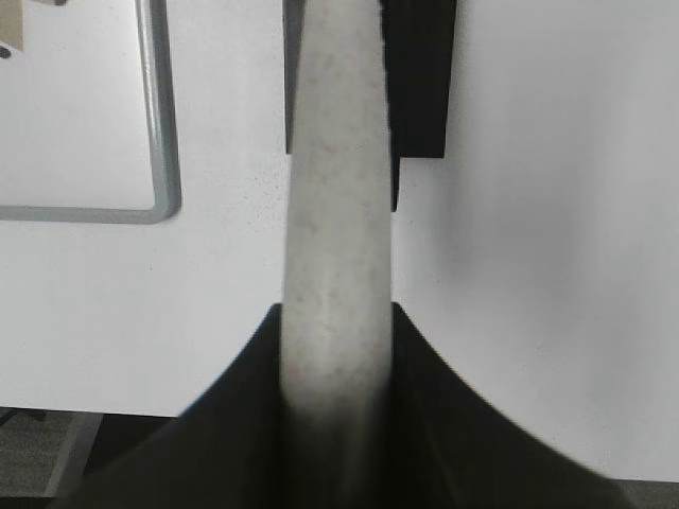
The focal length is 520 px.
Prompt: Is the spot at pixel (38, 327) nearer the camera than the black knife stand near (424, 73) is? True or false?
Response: False.

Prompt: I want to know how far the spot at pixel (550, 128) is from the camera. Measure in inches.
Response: Approximately 10.0 inches.

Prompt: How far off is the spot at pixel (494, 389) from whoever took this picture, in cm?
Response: Approximately 30.1 centimetres.

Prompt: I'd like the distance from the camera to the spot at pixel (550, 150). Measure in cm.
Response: Approximately 25.7 centimetres.

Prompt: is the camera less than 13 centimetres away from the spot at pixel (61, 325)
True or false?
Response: False.

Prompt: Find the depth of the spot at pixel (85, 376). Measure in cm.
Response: Approximately 31.1 centimetres.

